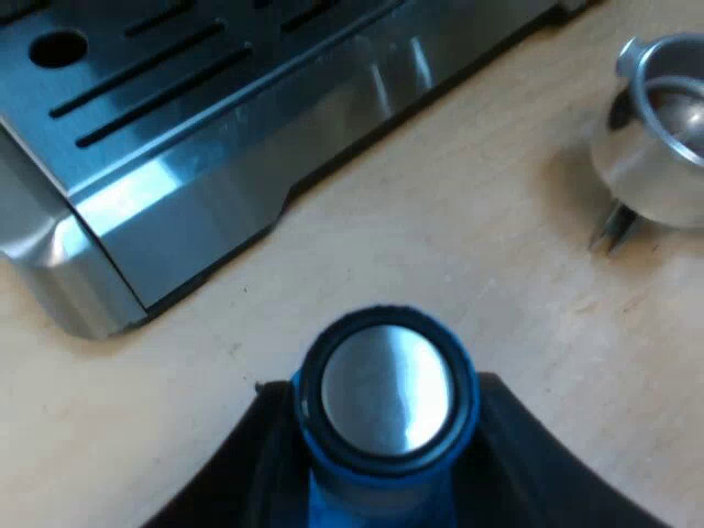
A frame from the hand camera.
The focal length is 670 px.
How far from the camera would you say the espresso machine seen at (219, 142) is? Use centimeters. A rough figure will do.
21 cm
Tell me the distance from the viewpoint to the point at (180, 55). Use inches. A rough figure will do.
9 in
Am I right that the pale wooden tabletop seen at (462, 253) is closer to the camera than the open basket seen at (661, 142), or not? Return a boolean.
false
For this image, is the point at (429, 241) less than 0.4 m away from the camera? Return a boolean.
true
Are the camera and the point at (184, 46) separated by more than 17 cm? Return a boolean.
true
